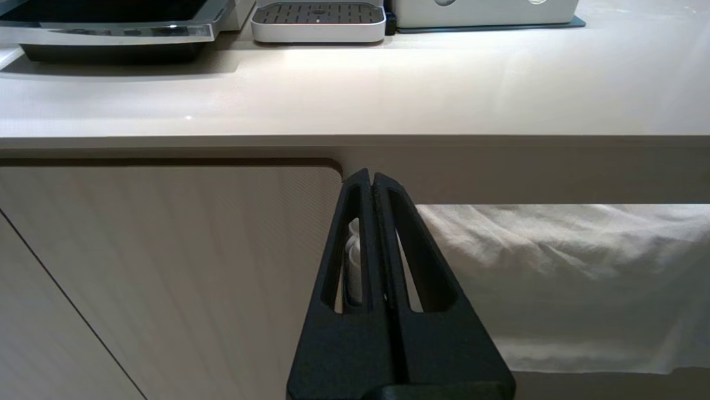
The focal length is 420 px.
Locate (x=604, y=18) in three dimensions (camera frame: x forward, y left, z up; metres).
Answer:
(0.692, -0.397, 0.290)

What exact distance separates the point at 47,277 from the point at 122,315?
120 millimetres

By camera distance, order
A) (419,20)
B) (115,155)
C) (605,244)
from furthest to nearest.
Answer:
(605,244), (419,20), (115,155)

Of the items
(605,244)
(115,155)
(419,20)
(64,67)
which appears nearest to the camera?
(115,155)

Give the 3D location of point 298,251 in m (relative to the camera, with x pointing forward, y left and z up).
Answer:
(0.538, 0.074, -0.065)

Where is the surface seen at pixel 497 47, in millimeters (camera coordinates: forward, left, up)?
(597, -197, 212)

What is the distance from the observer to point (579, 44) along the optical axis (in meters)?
0.609

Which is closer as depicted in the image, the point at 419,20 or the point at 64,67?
the point at 64,67

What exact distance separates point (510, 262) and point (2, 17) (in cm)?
83.3

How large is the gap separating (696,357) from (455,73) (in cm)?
71.9

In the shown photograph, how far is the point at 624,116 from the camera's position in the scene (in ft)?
1.527

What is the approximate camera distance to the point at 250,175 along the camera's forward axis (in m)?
0.451

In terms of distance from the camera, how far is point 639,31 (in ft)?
2.135

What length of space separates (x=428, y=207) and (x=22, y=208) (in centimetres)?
60.0

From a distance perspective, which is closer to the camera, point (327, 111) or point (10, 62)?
point (327, 111)

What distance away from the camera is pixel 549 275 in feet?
2.522

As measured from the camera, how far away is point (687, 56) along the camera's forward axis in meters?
0.588

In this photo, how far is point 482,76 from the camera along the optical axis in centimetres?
52.8

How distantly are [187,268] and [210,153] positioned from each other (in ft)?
0.656

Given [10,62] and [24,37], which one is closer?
[24,37]

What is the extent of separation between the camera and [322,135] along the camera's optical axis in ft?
1.397

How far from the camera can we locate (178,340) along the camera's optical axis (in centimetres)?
69.0

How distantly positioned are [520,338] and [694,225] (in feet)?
1.156
